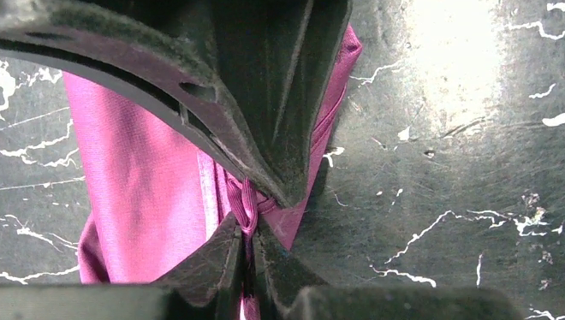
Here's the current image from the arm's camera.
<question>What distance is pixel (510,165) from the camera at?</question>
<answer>0.159 metres from the camera.</answer>
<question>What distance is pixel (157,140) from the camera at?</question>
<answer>0.177 metres from the camera.</answer>
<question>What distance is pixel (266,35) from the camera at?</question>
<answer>0.107 metres from the camera.</answer>
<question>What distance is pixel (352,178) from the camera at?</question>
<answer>0.173 metres from the camera.</answer>
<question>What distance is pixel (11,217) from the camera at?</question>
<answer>0.216 metres from the camera.</answer>
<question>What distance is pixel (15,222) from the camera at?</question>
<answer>0.216 metres from the camera.</answer>
